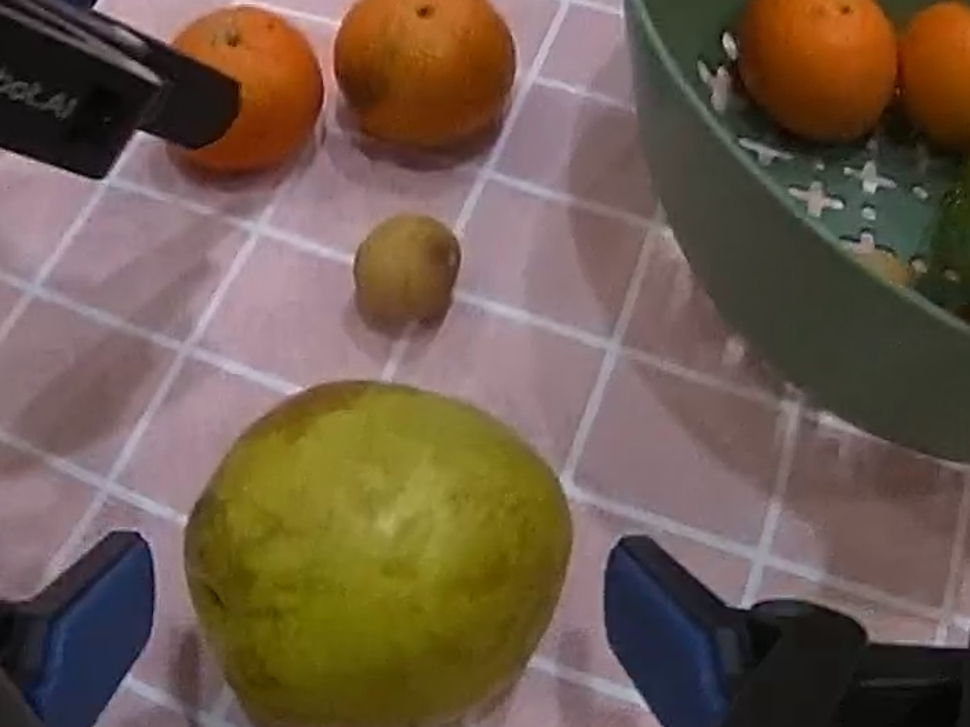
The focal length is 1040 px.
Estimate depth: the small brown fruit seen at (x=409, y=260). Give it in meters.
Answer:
I'd estimate 0.229m.
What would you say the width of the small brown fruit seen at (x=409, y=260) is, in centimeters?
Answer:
The small brown fruit seen at (x=409, y=260): about 2.3cm.
